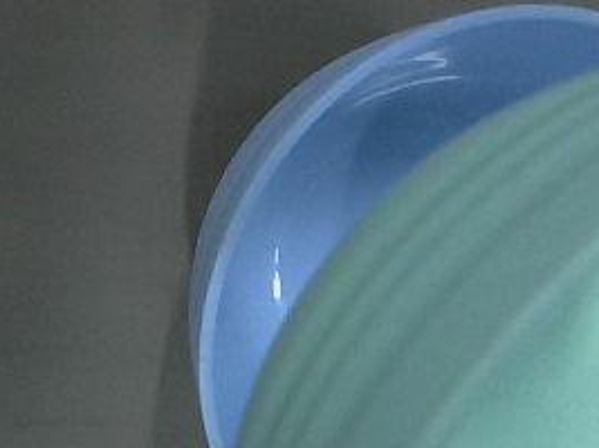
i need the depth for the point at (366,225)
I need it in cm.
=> Depth: 14.3 centimetres.
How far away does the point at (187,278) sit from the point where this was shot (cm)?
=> It's 29.8 centimetres away.
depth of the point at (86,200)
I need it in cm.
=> It's roughly 28.1 centimetres from the lens.
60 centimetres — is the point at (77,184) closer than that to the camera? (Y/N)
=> Y
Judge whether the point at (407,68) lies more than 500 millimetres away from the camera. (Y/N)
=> N
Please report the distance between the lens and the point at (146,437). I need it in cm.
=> 30.7 centimetres, roughly.
